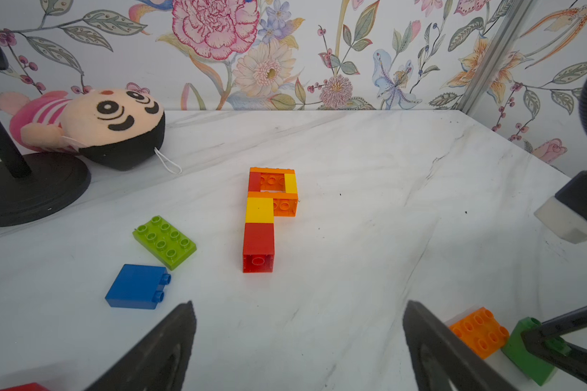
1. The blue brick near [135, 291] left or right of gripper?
Left.
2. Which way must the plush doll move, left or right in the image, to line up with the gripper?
Right.
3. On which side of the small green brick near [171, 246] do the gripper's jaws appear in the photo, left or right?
Right.
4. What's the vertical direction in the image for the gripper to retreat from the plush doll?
Down.
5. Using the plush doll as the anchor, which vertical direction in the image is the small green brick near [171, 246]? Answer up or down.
Down.
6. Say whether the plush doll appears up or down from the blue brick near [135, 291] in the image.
Up.
